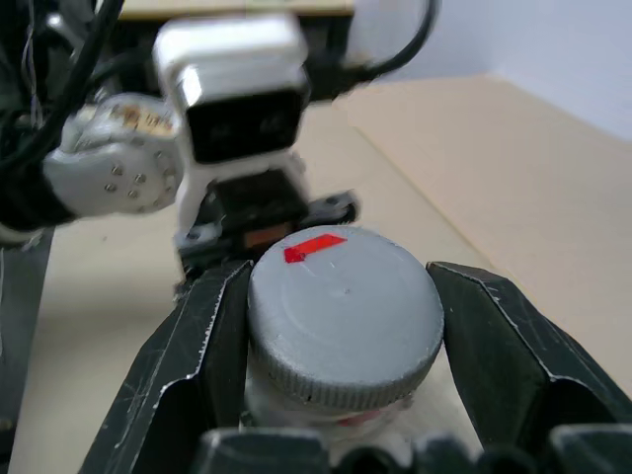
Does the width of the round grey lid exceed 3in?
No
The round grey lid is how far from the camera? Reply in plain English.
Seen from the camera, the round grey lid lies at a depth of 3in.
